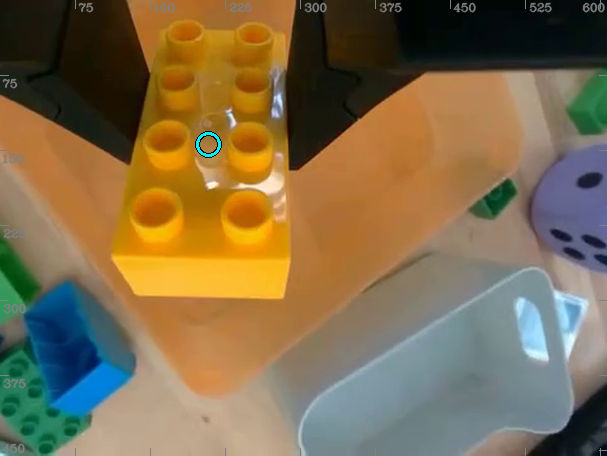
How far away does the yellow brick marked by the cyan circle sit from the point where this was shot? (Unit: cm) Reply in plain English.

Around 8.4 centimetres.

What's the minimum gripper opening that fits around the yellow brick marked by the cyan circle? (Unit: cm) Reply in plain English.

Just about 3.1 centimetres.

